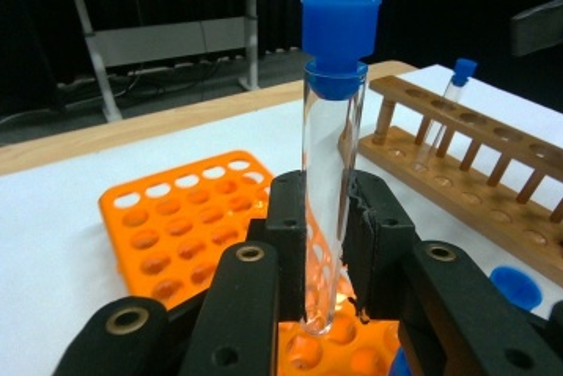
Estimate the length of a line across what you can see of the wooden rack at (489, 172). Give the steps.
Real size ≈ 9.2 cm
Edge pixels: (467, 224), (509, 126)
Apparent size = √((509 - 467)² + (224 - 126)²) = 107 px
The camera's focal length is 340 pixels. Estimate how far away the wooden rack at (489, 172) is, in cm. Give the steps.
Depth = focal length × real size / apparent size = 340 × 9.2 / 107 = 29.2 cm
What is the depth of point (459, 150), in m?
0.413
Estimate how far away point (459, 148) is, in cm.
41.8
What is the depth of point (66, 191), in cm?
31.8
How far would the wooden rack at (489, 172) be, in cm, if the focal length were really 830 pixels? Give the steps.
Depth = focal length × real size / apparent size = 830 × 9.2 / 107 = 71.4 cm
